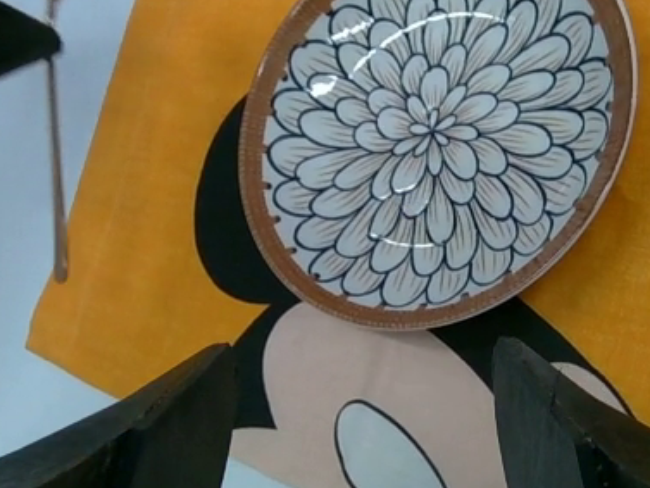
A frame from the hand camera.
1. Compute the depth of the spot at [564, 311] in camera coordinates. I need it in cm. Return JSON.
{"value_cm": 28.8}
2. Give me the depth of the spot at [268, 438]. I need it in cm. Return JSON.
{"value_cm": 36.4}
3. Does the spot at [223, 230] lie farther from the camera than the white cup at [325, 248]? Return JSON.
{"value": null}
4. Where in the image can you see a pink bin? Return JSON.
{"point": null}
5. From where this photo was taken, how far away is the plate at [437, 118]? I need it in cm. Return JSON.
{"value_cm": 34.0}
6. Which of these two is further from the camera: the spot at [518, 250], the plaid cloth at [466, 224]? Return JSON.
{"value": null}
